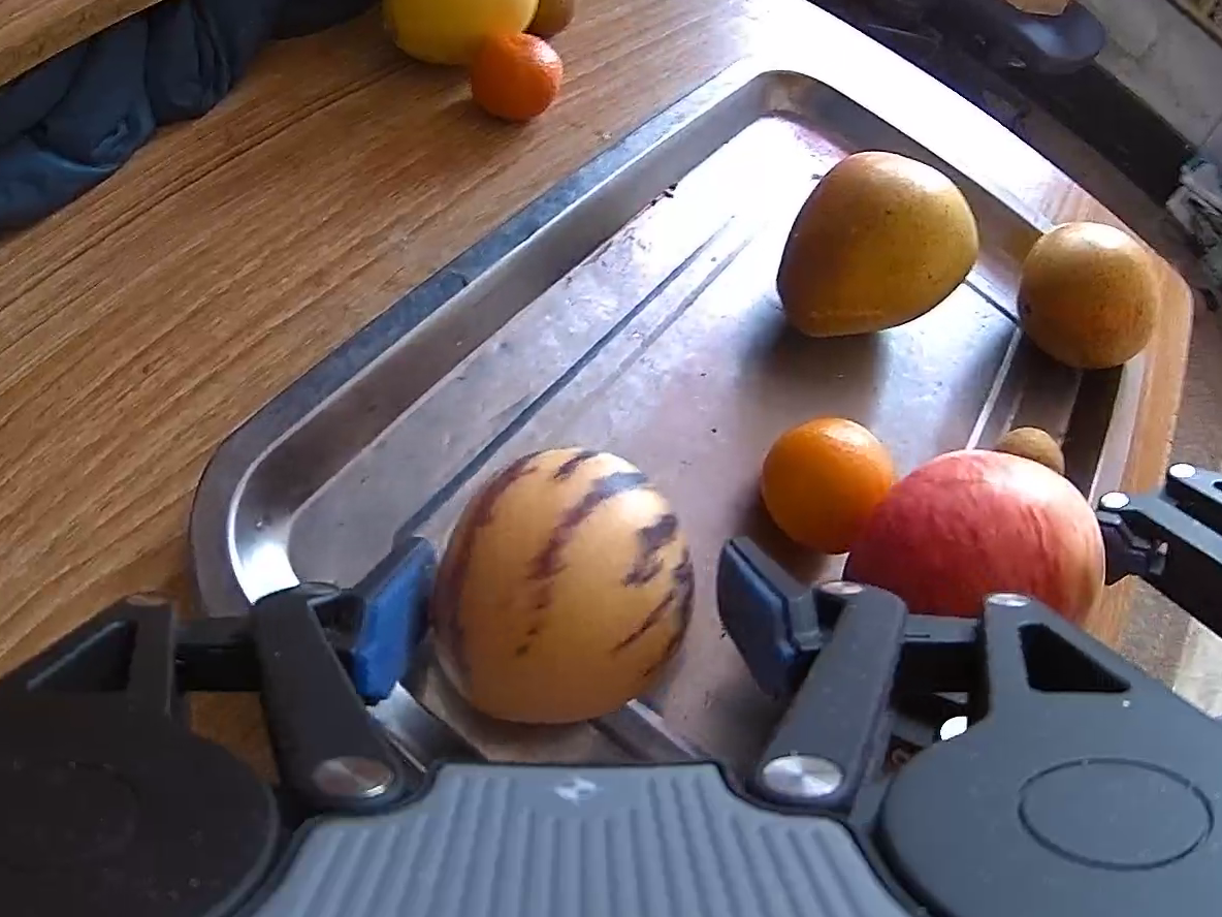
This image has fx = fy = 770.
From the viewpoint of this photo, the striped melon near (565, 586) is 0.118 m away.
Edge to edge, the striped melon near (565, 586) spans 0.045 m.
